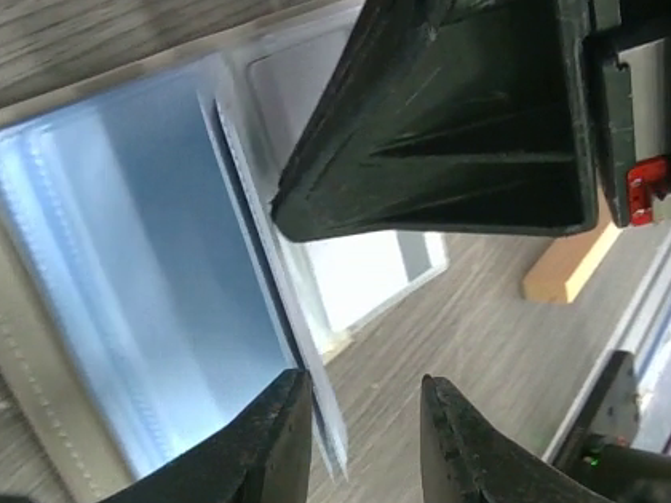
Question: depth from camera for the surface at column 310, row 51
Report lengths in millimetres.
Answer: About 215 mm

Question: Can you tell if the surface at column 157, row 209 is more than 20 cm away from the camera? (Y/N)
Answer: N

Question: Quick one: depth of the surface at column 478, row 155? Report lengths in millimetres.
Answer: About 148 mm

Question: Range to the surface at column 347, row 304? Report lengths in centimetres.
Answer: About 22.8 cm

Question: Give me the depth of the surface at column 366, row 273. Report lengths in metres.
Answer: About 0.236 m

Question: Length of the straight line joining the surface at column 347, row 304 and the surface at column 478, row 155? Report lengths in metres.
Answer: About 0.092 m

